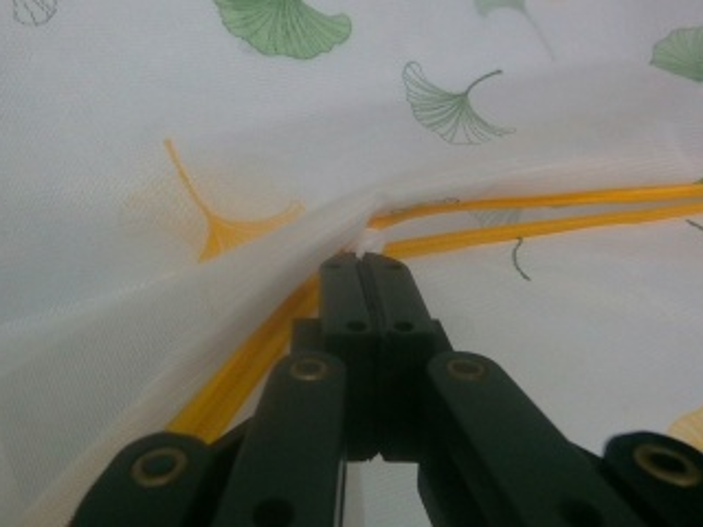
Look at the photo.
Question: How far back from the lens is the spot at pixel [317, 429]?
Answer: Depth: 60mm.

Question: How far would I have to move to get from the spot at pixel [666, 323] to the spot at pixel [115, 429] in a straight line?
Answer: About 241mm apart.

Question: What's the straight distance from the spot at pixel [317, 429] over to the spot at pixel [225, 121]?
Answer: roughly 129mm

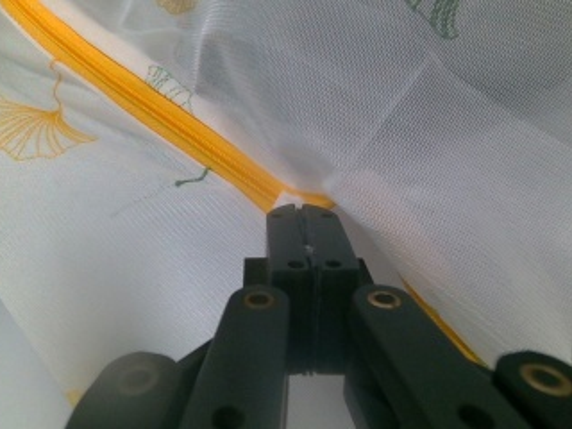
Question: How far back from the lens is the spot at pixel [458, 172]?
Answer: Depth: 115mm.

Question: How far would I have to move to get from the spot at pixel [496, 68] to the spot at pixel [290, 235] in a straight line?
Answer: About 78mm apart.

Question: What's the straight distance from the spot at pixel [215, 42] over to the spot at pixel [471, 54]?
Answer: roughly 87mm

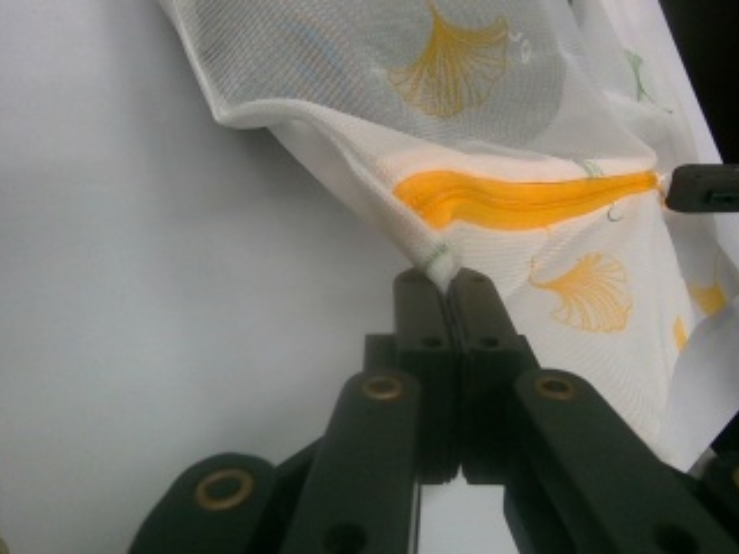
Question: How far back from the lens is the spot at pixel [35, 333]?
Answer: Depth: 147mm.

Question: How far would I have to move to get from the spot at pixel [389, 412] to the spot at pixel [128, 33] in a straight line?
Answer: About 172mm apart.

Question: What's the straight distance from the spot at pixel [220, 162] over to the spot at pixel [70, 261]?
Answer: roughly 60mm

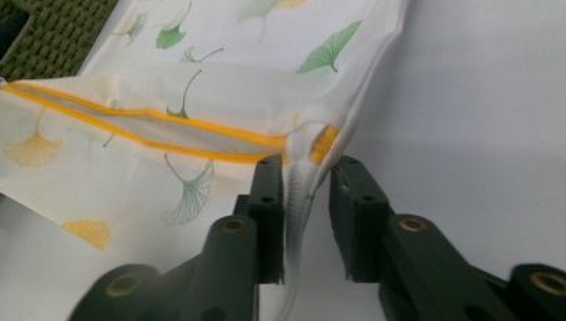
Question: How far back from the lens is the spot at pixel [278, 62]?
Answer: Depth: 217mm.

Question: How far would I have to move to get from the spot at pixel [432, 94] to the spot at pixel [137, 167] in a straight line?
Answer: About 202mm apart.

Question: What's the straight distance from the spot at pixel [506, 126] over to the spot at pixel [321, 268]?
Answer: roughly 101mm

